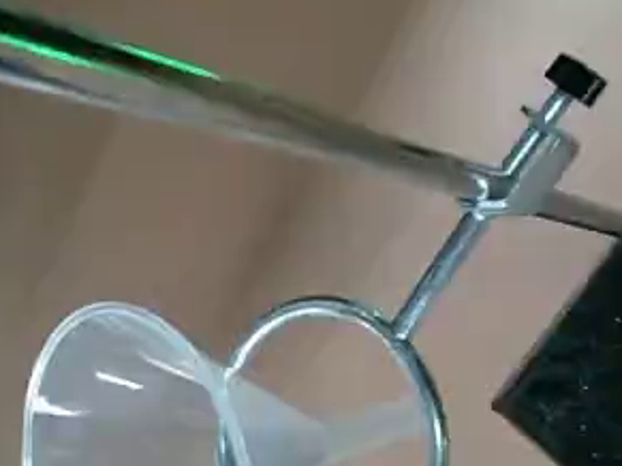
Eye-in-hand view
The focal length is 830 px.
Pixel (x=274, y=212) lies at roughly 67.5 cm from the camera.
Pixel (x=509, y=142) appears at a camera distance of 55.8 cm.
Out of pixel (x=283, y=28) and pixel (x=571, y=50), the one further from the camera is pixel (x=283, y=28).
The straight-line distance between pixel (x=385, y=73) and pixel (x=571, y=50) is 14.0 cm.
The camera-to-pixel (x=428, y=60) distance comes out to 60.3 cm.
